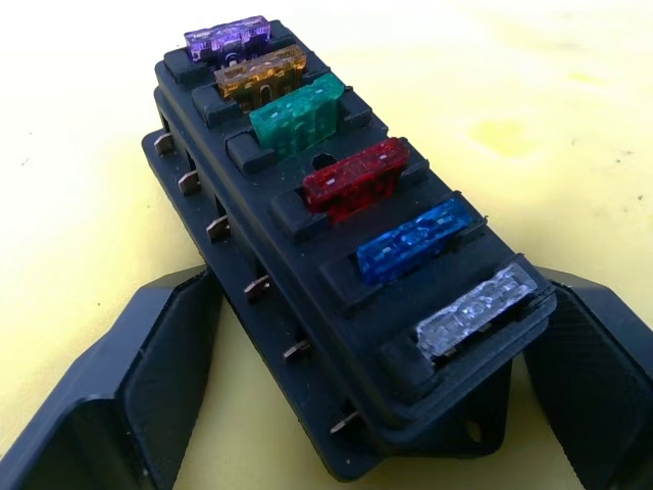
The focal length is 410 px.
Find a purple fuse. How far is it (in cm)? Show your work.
Position in the image: (225, 45)
Endpoints: (189, 53), (270, 34)
Span in pixels = sqrt((270 - 189)^2 + (53 - 34)^2) = 83 px
True span: about 2.1 cm
Depth = focal length * true span / span in pixels = 410 * 2.1 / 83 = 10.4 cm
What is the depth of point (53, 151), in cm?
12.4
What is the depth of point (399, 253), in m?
0.067
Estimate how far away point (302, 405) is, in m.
0.071
